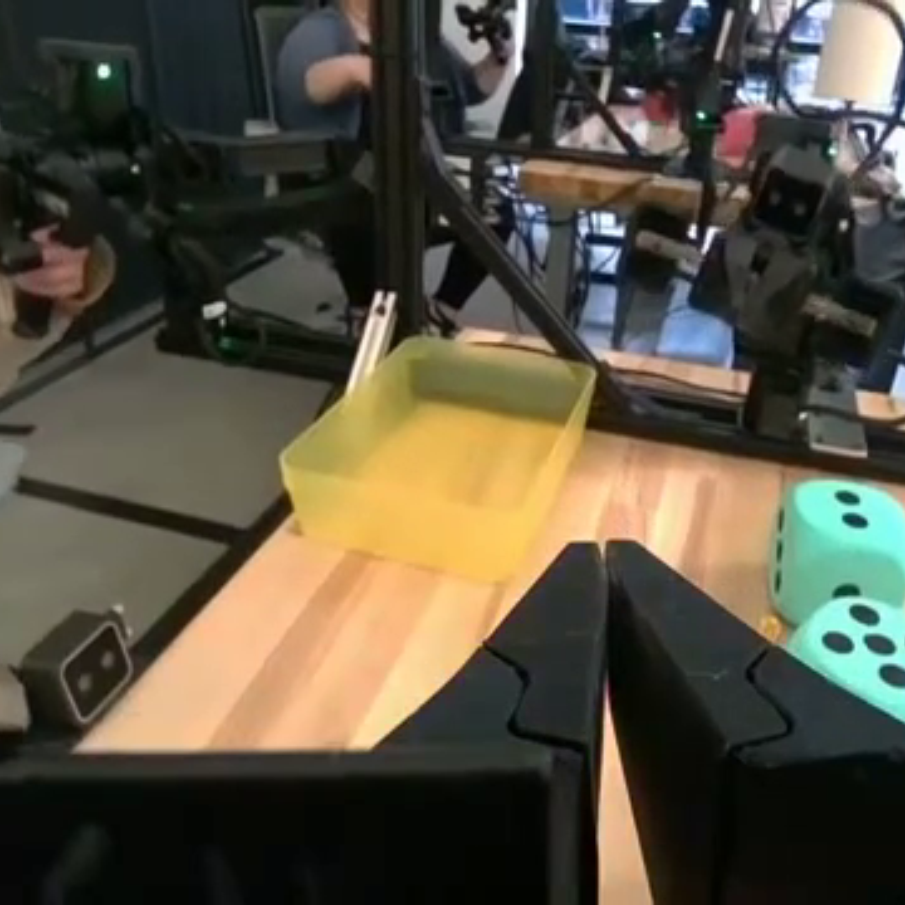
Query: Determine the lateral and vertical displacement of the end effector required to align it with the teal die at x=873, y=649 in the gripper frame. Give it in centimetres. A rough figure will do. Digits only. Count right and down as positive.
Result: (17, 19)
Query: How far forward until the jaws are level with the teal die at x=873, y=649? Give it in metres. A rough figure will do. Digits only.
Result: 0.27
